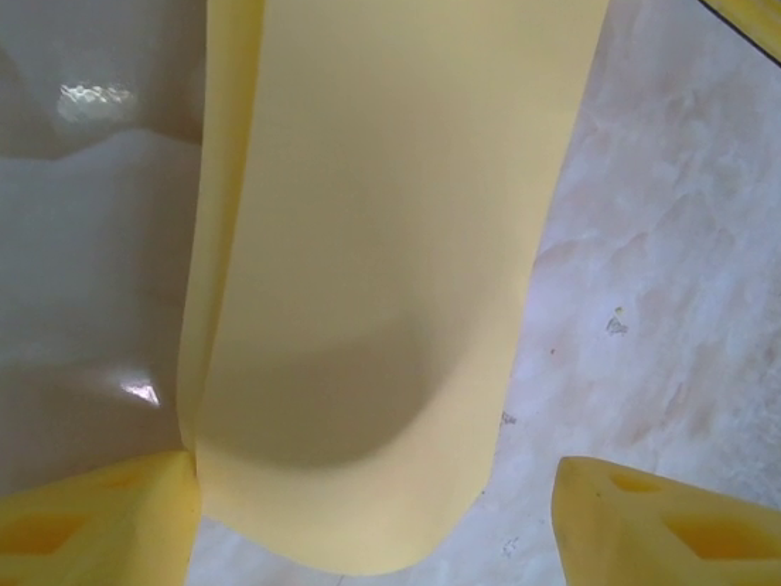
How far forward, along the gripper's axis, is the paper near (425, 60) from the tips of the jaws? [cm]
3.7
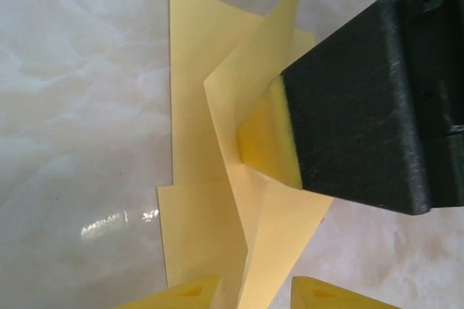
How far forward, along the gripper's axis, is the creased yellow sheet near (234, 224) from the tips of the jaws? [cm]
5.6
